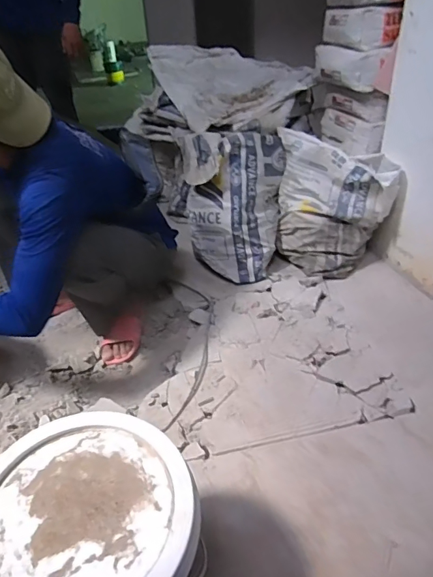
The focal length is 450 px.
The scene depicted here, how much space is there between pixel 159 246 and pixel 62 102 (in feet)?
4.395

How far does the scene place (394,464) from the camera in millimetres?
983

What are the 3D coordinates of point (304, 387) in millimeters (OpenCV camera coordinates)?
(223, 254, 1167)

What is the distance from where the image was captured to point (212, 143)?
1418 mm

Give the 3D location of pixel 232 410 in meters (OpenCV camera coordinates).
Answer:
(0.036, 0.303, 1.117)

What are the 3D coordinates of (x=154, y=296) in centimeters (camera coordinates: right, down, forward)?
(-21.3, 2.6, 149.0)

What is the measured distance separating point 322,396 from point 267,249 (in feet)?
1.892

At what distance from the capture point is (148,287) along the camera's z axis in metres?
1.487

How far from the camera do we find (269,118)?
1.543m

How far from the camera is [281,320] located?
4.558 ft

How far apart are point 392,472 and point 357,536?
0.168m

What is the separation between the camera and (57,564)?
531mm

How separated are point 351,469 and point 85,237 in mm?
770

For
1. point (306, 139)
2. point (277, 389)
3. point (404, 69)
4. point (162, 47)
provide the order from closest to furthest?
point (277, 389), point (404, 69), point (306, 139), point (162, 47)

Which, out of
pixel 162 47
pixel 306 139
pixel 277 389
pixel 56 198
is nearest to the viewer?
pixel 56 198

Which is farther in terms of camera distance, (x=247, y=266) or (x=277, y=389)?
(x=247, y=266)

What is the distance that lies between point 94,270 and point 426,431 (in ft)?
2.766

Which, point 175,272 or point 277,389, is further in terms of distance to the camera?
point 175,272

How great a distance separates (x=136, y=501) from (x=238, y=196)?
105.1 cm

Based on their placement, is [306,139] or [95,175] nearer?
[95,175]

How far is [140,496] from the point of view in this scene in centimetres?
59.8

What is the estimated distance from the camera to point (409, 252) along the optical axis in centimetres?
150.7

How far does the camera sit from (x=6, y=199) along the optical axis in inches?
48.75
